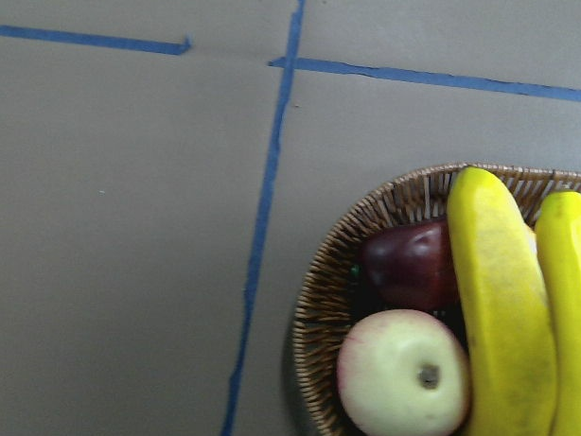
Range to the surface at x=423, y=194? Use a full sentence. The depth of the surface at x=423, y=194 is 30.5 centimetres.
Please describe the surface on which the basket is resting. It is a plain, greyish surface marked with strips of blue tape.
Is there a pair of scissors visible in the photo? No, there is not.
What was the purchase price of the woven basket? The price of the basket cannot be determined from the photo.
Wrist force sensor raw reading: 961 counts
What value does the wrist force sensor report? 961 counts
